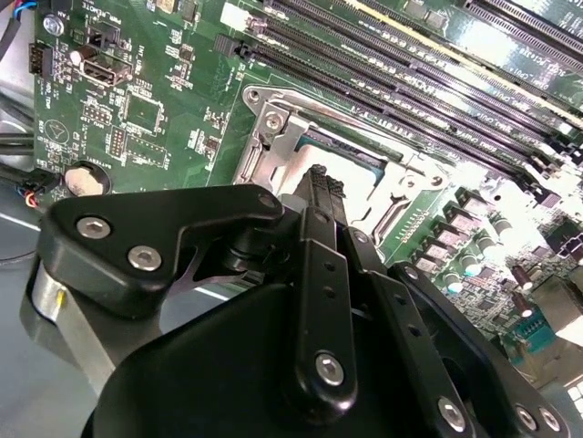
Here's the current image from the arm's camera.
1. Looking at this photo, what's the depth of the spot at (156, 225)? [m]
0.08
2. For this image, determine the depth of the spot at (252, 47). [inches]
6
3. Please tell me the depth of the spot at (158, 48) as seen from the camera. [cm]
15
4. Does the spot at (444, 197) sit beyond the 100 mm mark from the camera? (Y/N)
Y
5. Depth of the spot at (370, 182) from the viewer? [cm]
17
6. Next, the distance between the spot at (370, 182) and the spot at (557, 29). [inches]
3
